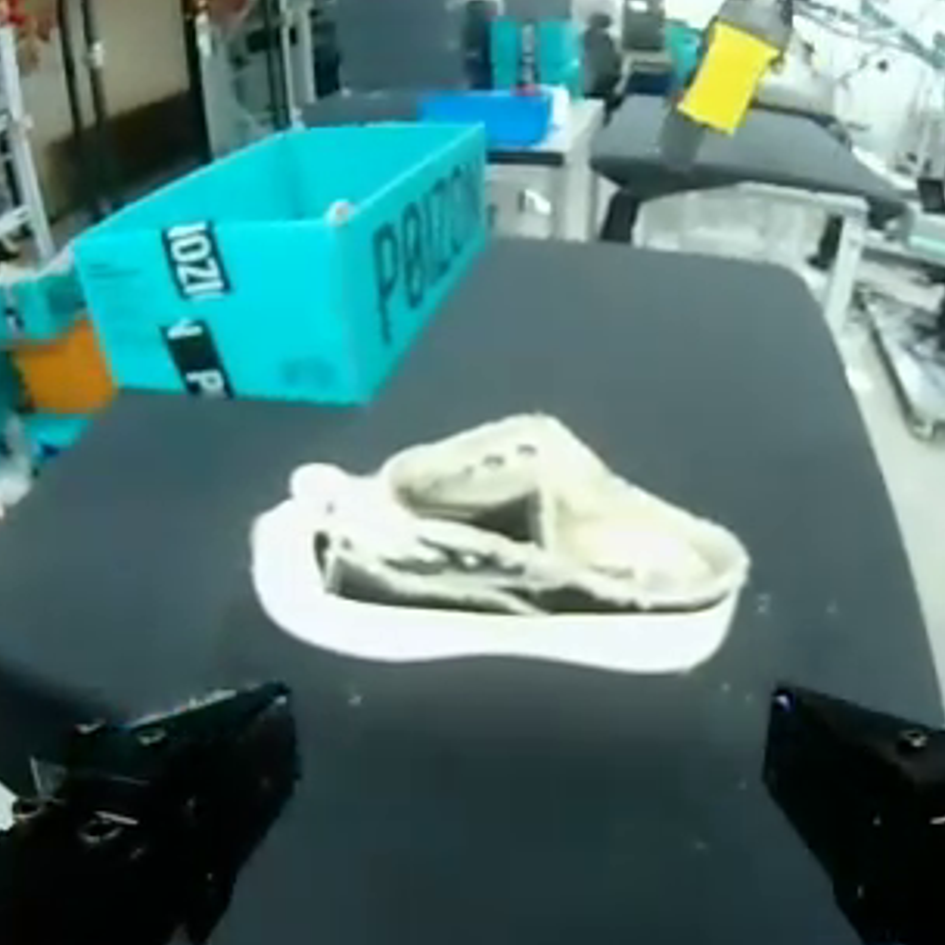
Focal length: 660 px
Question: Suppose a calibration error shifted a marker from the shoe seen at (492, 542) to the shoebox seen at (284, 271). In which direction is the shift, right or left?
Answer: left

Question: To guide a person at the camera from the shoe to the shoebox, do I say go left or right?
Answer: left

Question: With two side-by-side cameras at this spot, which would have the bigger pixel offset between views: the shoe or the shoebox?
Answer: the shoe

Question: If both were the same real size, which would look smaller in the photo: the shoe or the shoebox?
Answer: the shoebox

